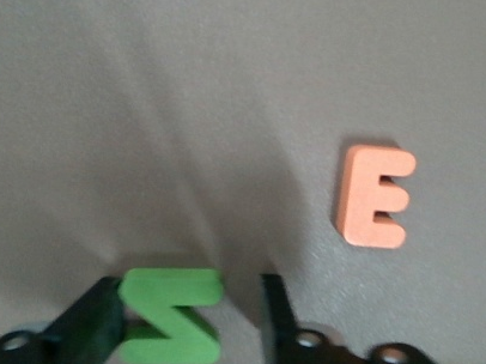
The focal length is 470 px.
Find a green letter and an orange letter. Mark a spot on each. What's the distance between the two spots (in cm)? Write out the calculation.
Green letter: at (178, 338), depth ≈ 14.5 cm
Orange letter: at (370, 194), depth ≈ 14.5 cm
Gap across the image ≈ 7.5 cm
Depth gap = 14.5 − 14.5 = 0.0 cm
Distance = √(gap across the image² + depth gap²) = √(7.5² + 0.0²) = 7.5 cm
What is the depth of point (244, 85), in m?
0.15
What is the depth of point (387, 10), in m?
0.14
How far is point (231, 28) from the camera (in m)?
0.14
